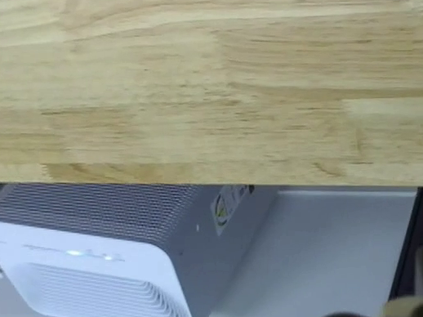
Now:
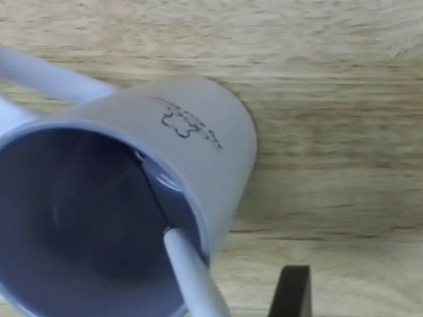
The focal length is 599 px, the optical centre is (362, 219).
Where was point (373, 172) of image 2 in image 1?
out of view
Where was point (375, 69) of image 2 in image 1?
out of view
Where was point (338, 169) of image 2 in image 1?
out of view
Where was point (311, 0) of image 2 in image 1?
out of view
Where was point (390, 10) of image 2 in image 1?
out of view
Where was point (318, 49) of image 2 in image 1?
out of view
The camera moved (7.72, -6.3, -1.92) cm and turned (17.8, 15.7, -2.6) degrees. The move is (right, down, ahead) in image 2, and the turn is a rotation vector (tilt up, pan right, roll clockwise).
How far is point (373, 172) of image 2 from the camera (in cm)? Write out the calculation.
In image 1: out of view, so can't triangulate
Depth ≈ 33.1 cm
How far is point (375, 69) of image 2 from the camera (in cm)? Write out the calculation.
In image 1: out of view, so can't triangulate
Depth ≈ 30.8 cm
